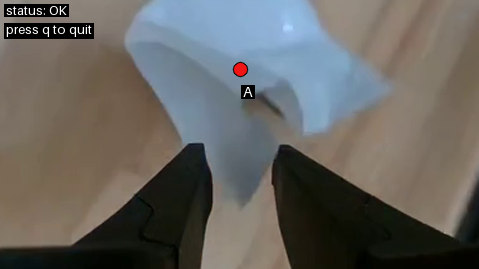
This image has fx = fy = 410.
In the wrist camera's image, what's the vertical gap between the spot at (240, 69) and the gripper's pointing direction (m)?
Roughly 0.016 m up.
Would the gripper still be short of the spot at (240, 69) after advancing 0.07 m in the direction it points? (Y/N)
N.
